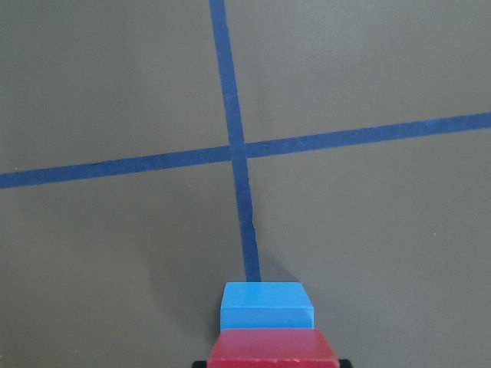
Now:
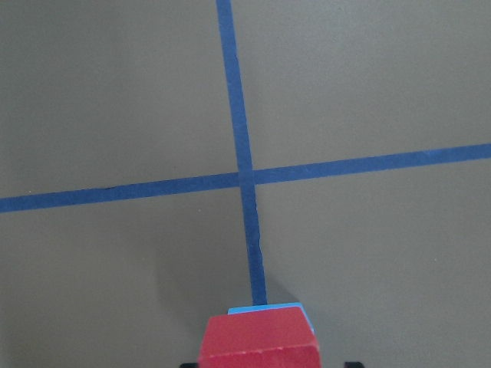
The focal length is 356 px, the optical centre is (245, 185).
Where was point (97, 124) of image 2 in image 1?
[83, 98]
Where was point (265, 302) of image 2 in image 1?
[259, 279]
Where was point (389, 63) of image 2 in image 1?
[385, 29]
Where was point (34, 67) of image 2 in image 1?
[18, 39]
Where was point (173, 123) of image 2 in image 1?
[162, 95]
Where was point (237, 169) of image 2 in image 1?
[228, 143]
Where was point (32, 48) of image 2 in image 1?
[15, 20]
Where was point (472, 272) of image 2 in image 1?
[474, 246]
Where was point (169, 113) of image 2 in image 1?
[157, 85]
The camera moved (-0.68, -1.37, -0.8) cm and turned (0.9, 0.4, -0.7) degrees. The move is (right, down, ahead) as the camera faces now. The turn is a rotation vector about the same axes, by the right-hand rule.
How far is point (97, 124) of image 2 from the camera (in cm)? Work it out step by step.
In image 1: (83, 98)
Lens distortion: small
Corrected for the turn = (83, 98) rotated by (-0.9, -0.4, 0.7) degrees = (82, 102)
Parallax in y = 102 - 124 = -22 px
Pixels from centre = 102 - 185 = -83 px
Depth = (focal length · move down - pixels from centre · move ahead) / parallax = (356 · (-1.37) - (-83) · (-0.8)) / (-22) = (-487.72 - 66.4) / (-22) = -554.12 / (-22) = 25.2 cm
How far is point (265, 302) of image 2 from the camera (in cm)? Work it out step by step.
In image 1: (259, 279)
Lens distortion: small
Corrected for the turn = (259, 279) rotated by (-0.9, -0.4, 0.7) degrees = (255, 285)
Parallax in y = 285 - 302 = -17 px
Pixels from centre = 285 - 185 = 100 px
Depth = (focal length · move down - pixels from centre · move ahead) / parallax = (356 · (-1.37) - 100 · (-0.8)) / (-17) = (-487.72 - (-80)) / (-17) = -407.72 / (-17) = 24.0 cm
